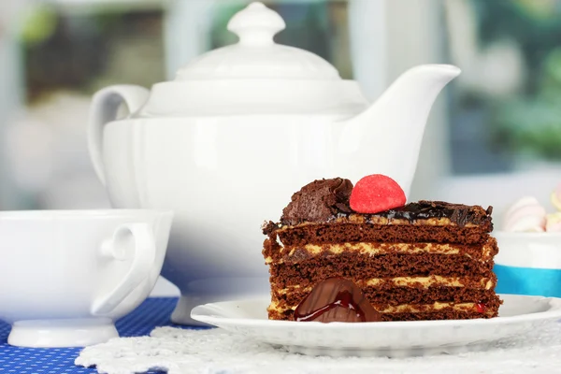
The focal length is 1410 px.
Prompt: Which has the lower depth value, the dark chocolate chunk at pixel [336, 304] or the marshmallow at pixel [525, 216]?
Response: Closer: the dark chocolate chunk

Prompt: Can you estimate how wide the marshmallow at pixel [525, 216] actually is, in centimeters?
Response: Somewhere near 2.2 centimeters.

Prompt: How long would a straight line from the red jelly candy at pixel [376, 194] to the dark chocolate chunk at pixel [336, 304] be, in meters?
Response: ~0.053 meters

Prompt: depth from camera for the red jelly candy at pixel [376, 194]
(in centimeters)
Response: 59.0 centimeters.

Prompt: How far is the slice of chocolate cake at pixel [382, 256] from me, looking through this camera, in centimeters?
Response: I'd estimate 60.6 centimeters.

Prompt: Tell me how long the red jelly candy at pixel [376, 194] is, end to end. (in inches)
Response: close to 0.9 inches

